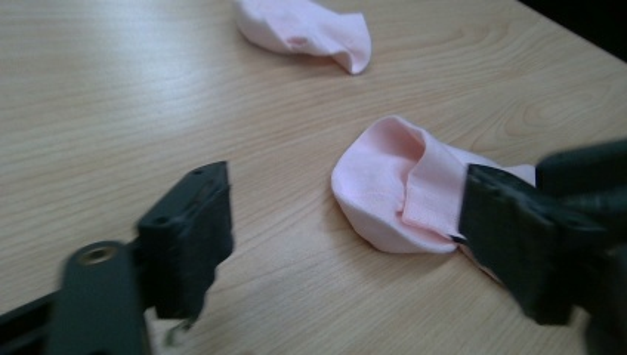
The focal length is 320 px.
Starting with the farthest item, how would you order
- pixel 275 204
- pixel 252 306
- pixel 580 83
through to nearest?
pixel 580 83, pixel 275 204, pixel 252 306

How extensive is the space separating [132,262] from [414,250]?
11.9cm

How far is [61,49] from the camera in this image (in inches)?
7.36

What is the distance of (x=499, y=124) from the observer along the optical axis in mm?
243

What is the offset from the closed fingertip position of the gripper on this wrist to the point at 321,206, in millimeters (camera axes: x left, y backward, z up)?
(6, -45, -7)

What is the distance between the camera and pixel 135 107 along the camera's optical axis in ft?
0.565

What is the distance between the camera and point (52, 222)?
0.125 meters

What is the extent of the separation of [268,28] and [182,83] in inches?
3.00

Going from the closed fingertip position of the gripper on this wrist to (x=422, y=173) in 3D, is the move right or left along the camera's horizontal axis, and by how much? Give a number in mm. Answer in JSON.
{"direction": "right", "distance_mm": 46}

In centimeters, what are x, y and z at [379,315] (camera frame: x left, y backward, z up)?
(-2.7, -13.1, -5.6)

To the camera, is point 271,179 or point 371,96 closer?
point 271,179

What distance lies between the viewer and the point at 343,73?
0.784 feet

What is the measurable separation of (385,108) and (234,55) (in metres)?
0.111

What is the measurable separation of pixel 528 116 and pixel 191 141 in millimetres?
261

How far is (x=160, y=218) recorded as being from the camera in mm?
68

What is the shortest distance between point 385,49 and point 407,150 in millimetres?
140

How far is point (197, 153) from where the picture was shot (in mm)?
162

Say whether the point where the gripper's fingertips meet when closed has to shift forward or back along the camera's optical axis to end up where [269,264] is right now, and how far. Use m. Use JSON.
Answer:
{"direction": "forward", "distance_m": 0.021}

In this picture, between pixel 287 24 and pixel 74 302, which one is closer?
pixel 74 302

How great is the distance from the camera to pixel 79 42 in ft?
0.639

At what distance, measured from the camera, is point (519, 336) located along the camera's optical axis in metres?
0.139

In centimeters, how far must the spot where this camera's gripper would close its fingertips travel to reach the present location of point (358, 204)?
3.9

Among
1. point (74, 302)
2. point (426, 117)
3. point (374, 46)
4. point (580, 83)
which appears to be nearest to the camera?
point (74, 302)

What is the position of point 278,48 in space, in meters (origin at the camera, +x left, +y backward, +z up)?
(0.025, -0.230, 0.093)

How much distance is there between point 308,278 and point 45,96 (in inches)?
6.35

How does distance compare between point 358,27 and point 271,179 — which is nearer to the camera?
point 271,179

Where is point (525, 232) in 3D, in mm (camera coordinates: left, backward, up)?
(-48, -72, -12)
